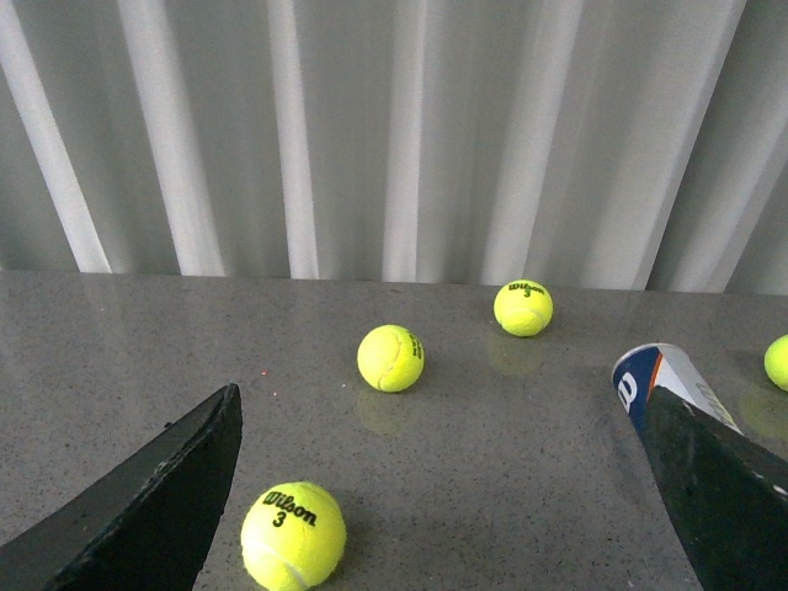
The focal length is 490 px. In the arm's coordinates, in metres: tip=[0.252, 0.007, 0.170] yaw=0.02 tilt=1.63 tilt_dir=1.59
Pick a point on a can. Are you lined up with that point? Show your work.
Can: at (665, 376)
Going straight down, the gripper lands: below the picture
Gap right in the picture ≈ 0.205 m
Gap up in the picture ≈ 0.226 m
Picture right, in the arm's axes = (cos(yaw), sin(yaw)) = (cos(0.02), sin(0.02)) = (1.000, 0.020)
Picture up, in the arm's axes = (-sin(yaw), cos(yaw)) = (-0.020, 1.000)
Move = gap right × picture right + gap up × picture up = 0.205 × (1.000, 0.020) + 0.226 × (-0.020, 1.000) = (0.200, 0.230) m
Target = tip + move = (0.252, 0.007) + (0.200, 0.230) = (0.452, 0.237) m
Distance to move = √(0.200² + 0.230²) = 0.305 m
Lined up (within 0.02 m)? 0.305 ≥ 0.02, so no
